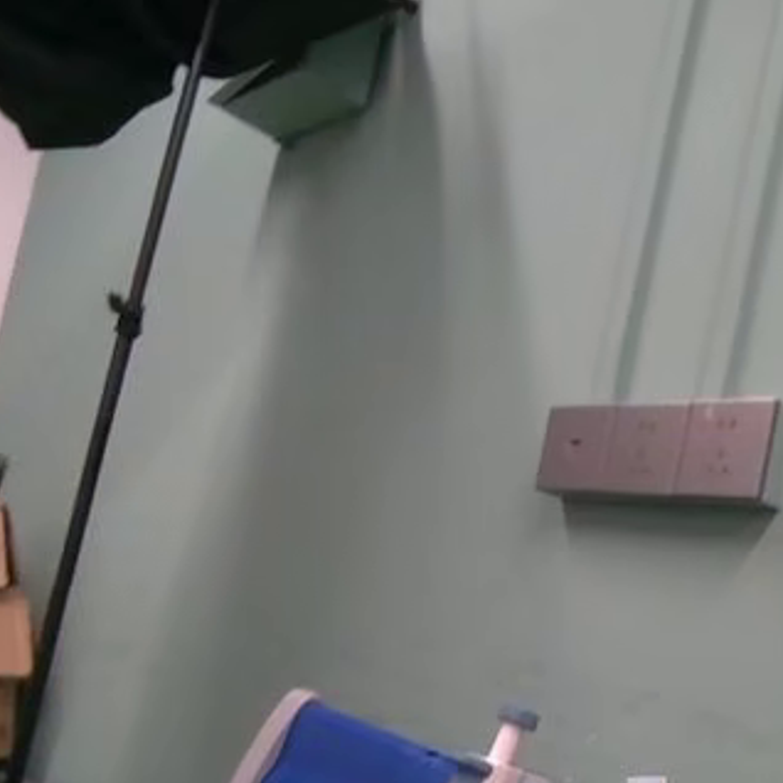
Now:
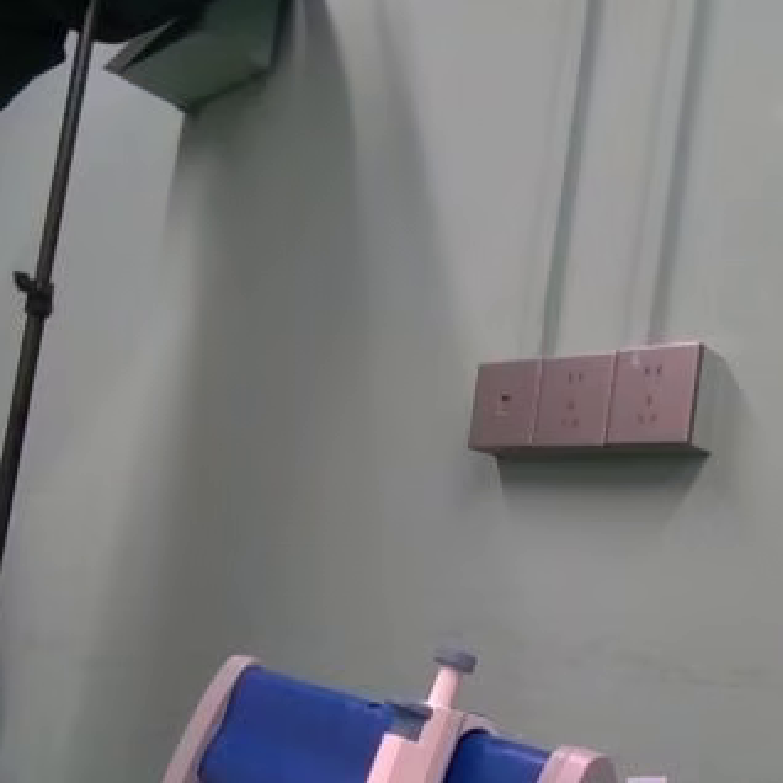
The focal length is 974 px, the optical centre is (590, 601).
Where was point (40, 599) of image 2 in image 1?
[107, 607]
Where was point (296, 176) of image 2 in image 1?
[383, 211]
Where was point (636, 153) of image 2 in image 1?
[721, 207]
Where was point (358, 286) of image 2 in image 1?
[436, 322]
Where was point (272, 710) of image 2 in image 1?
[329, 749]
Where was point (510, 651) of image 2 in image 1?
[565, 694]
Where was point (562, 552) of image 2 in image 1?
[623, 599]
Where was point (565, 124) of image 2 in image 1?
[651, 174]
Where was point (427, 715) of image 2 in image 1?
[486, 772]
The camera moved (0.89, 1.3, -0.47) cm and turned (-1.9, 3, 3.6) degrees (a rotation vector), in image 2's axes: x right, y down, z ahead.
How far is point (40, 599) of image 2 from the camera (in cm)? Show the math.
Same point in image 1: (107, 607)
Lens distortion: small
Corrected for the turn = (107, 607) rotated by (1.9, -3, -3.6) degrees = (42, 607)
Disparity in y = 607 - 599 = 8 px, too small to triangulate
Depth by eye ~ 165.1 cm
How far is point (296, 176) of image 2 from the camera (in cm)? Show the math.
Same point in image 1: (383, 211)
Lens distortion: small
Corrected for the turn = (383, 211) rotated by (1.9, -3, -3.6) degrees = (300, 183)
Disparity in y = 183 - 176 = 7 px, too small to triangulate
Depth by eye ~ 130.0 cm
